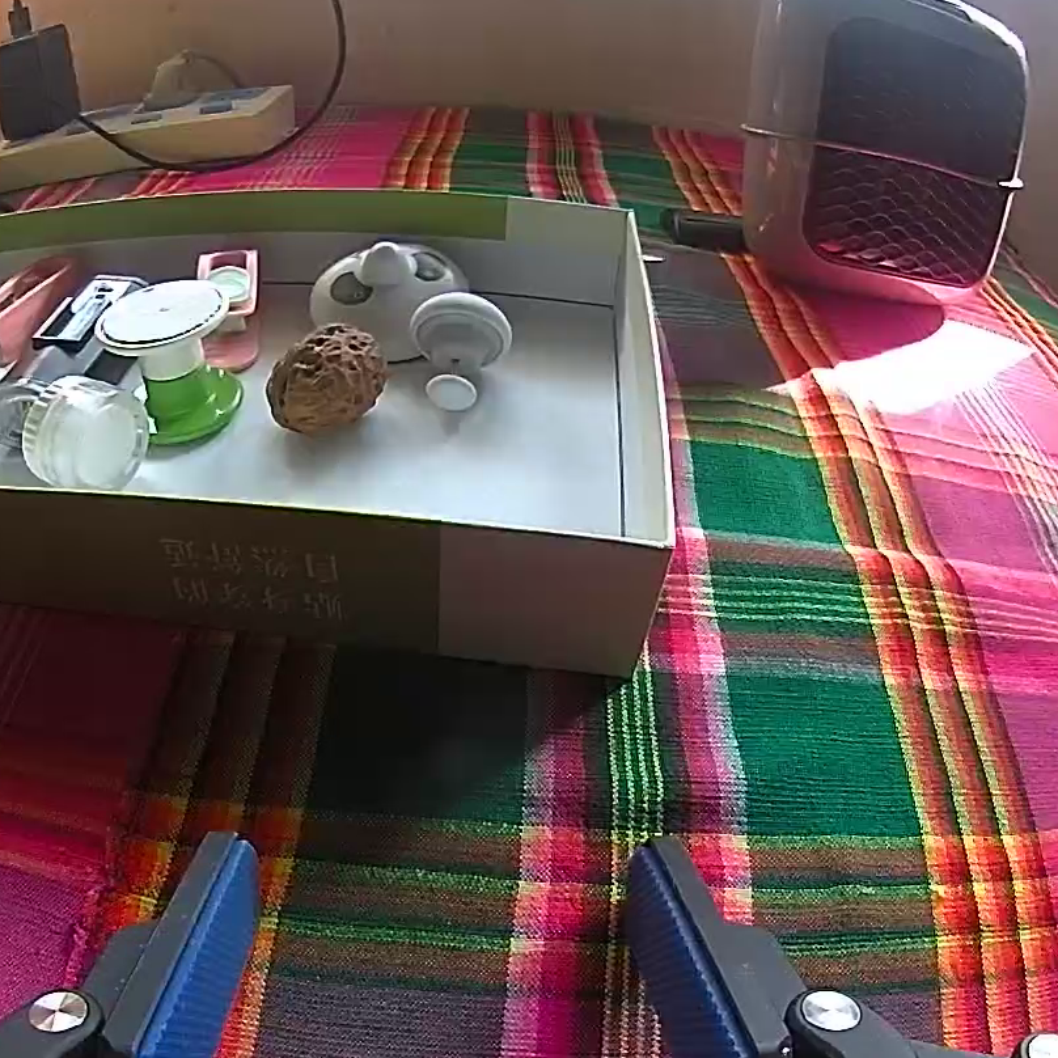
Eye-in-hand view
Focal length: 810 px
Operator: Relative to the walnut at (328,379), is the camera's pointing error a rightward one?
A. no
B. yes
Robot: B
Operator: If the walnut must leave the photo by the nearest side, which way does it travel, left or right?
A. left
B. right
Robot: A
